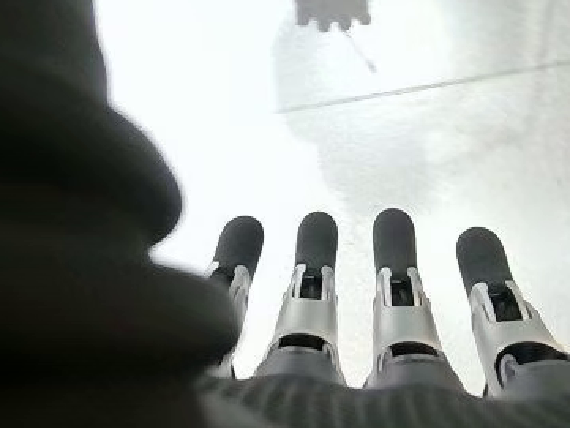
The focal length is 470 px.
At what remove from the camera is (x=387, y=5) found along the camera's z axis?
1.646 feet

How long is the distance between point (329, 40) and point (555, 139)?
276mm

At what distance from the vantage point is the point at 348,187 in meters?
0.59

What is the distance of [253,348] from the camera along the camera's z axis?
0.73 meters

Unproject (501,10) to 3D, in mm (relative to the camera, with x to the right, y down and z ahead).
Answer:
(223, -209, 477)

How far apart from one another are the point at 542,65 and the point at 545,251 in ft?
0.73

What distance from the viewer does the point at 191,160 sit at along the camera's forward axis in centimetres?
62.3

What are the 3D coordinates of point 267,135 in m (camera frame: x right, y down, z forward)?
(-0.020, -0.098, 0.589)

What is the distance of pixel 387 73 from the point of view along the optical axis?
0.53m

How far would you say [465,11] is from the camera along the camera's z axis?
1.593 ft

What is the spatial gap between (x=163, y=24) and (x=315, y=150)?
22.7 cm

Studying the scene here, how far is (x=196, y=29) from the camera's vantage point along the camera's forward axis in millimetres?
558

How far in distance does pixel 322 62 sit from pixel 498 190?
0.26m

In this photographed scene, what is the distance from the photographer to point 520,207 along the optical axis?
1.799 feet

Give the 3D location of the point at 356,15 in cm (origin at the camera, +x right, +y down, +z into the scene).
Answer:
(7.8, -21.5, 51.3)

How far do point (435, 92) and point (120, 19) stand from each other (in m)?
0.37

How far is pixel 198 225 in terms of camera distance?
65.9 cm

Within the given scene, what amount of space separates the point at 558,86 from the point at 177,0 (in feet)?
1.41
